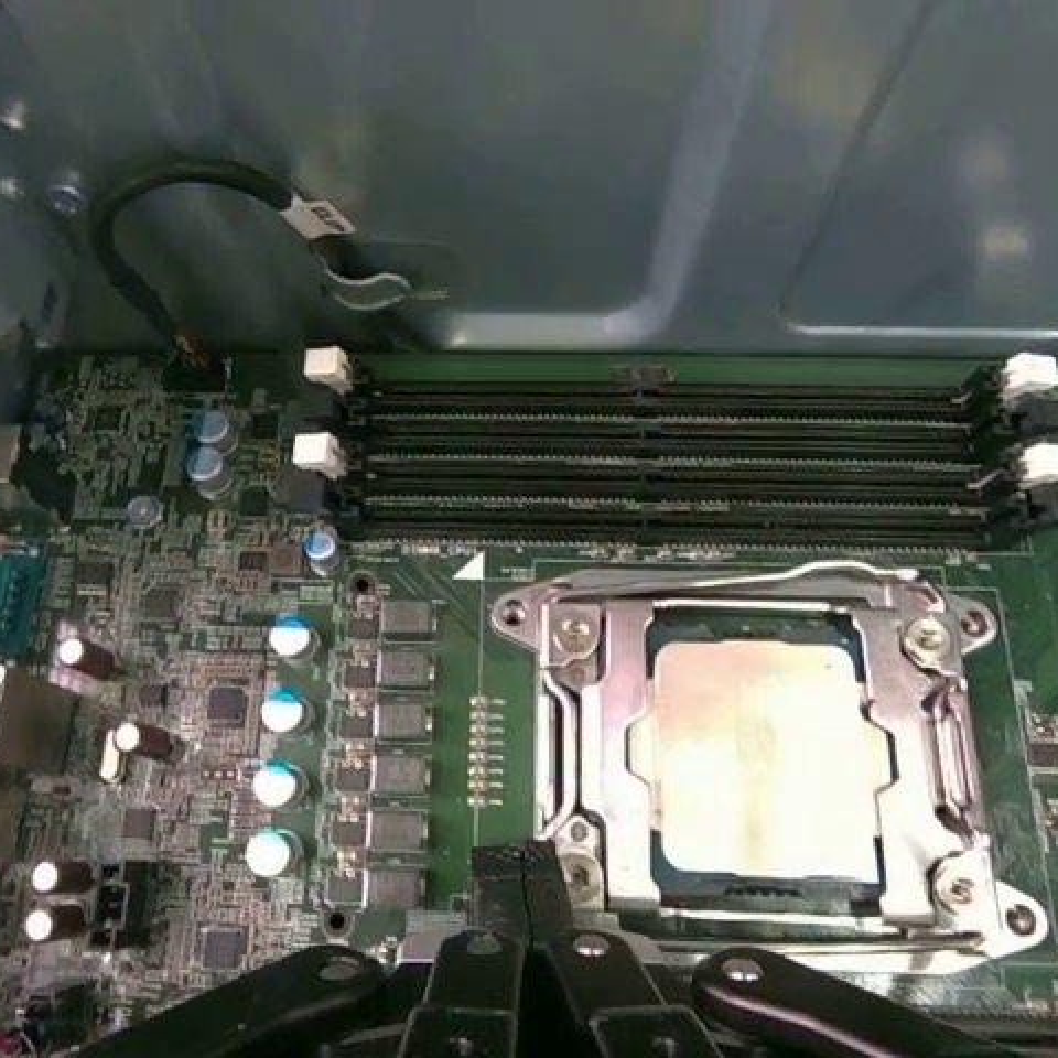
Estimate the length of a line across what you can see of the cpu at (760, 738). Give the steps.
True size ≈ 4.4 cm
Endpoints: (756, 877), (764, 639)
Size in pixels = √((764 - 756)² + (877 - 639)²) = 238 px
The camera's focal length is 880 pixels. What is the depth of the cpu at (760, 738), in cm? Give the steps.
Depth = focal length · true size / size in pixels = 880 · 4.4 / 238 = 16.3 cm
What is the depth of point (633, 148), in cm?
14.9
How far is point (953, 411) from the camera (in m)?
0.189
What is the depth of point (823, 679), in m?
0.168
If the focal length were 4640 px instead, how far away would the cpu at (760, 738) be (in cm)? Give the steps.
Depth = focal length · true size / size in pixels = 4640 · 4.4 / 238 = 85.8 cm
